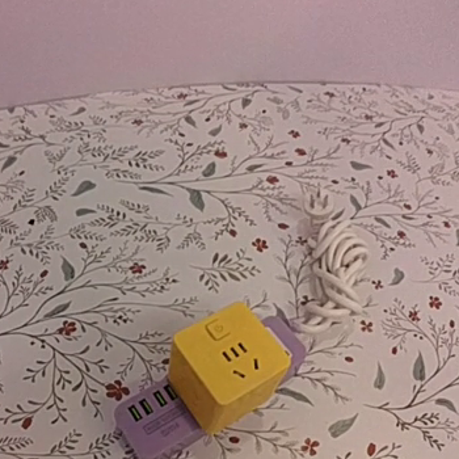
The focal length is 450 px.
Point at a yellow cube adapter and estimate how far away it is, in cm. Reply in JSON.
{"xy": [230, 363], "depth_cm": 27.6}
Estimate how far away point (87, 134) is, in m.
0.566
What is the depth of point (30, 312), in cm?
40.4
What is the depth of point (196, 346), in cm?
28.3
